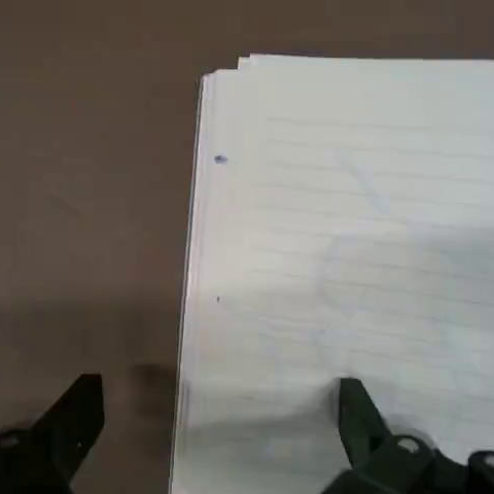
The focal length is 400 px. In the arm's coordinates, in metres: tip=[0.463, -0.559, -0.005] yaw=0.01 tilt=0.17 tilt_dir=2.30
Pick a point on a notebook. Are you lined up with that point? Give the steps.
Notebook: pixel (380, 228)
Spot straight below the gripper: (222, 382)
Gap right in the image ≈ 0.059 m
Gap up in the image ≈ 0.058 m
Image right, in the arm's axes = (cos(yaw), sin(yaw)) = (cos(0.01), sin(0.01)) = (1.000, 0.010)
Image up, in the arm's axes = (-sin(yaw), cos(yaw)) = (-0.010, 1.000)
Move = gap right × image right + gap up × image up = 0.059 × (1.000, 0.010) + 0.058 × (-0.010, 1.000) = (0.058, 0.059) m
Goal = tip + move = (0.463, -0.559) + (0.058, 0.059) = (0.521, -0.500) m
Distance to move = √(0.058² + 0.059²) = 0.083 m
Lined up (within 0.02 m)? 0.083 ≥ 0.02, so no
